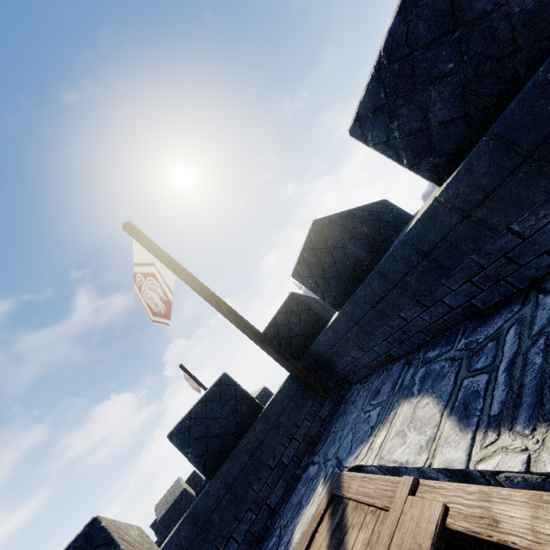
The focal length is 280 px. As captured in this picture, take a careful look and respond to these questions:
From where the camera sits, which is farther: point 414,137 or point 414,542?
point 414,137

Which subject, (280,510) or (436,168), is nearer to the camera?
(436,168)

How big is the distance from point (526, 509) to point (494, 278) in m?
1.70

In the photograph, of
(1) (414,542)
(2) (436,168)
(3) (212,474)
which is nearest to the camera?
(1) (414,542)

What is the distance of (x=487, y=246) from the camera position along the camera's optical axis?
2.20 meters

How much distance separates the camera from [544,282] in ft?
6.89

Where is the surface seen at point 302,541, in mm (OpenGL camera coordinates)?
(267, -2567, -2688)

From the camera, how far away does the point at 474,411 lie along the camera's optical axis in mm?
1846

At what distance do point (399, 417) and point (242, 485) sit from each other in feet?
9.13

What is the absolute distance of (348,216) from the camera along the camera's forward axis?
12.3ft

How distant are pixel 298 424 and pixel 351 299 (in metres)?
2.52

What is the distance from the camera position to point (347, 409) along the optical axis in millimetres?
4445

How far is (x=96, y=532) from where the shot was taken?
3.80 meters

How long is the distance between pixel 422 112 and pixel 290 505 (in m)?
4.79

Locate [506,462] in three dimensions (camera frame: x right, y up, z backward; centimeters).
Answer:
(117, -94, -140)

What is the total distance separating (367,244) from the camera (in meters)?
3.52

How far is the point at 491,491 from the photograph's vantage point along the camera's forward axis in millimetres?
1322

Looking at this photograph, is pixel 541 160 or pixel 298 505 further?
pixel 298 505

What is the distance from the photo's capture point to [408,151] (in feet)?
7.83

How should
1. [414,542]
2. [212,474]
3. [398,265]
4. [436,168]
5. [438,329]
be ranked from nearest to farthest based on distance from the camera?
[414,542]
[436,168]
[398,265]
[438,329]
[212,474]

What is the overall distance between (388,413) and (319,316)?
2.70 metres

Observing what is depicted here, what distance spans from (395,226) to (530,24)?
2337 mm

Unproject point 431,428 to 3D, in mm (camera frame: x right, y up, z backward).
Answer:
(1207, -1178, -2140)
